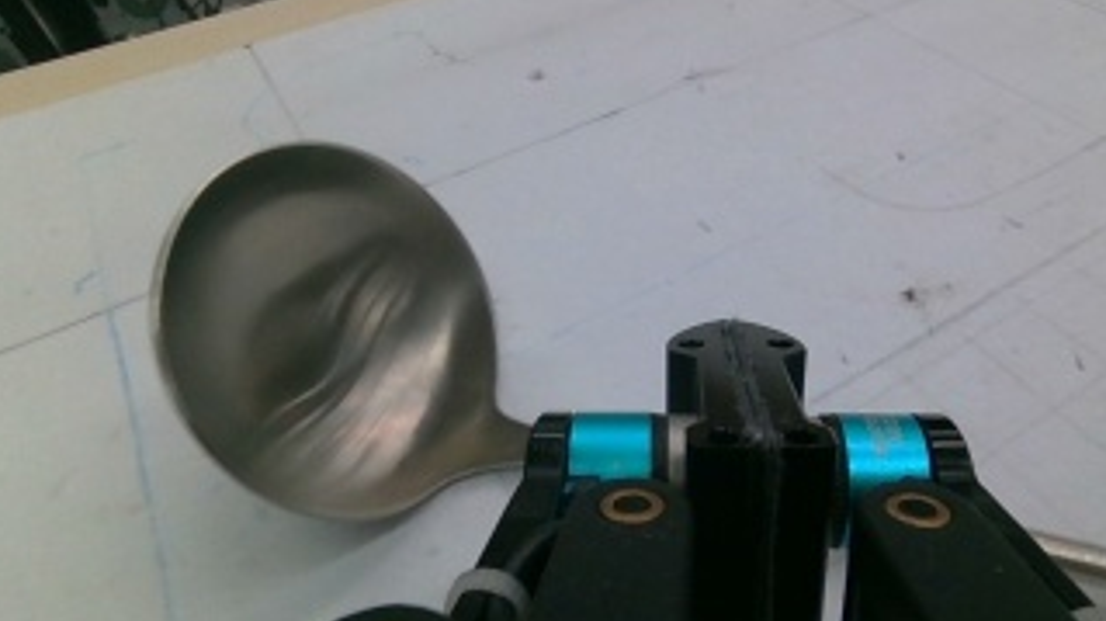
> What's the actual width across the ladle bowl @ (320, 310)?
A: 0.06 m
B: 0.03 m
A
